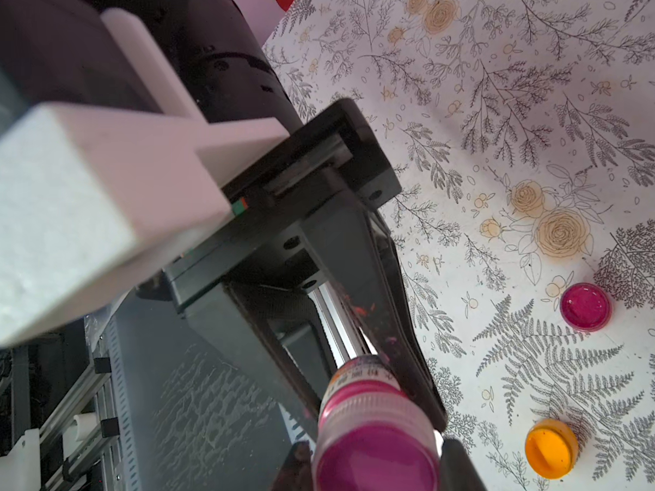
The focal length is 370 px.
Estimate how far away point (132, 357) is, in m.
0.658
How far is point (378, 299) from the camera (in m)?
0.117
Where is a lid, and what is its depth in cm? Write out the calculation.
Position in the image: (375, 474)
Endpoints: (312, 465), (438, 465)
Span in pixels = 438 - 312 = 126 px
Real span ~ 2.9 cm
Depth = focal length * real span / span in pixels = 370 * 2.9 / 126 = 8.5 cm
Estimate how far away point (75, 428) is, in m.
0.694
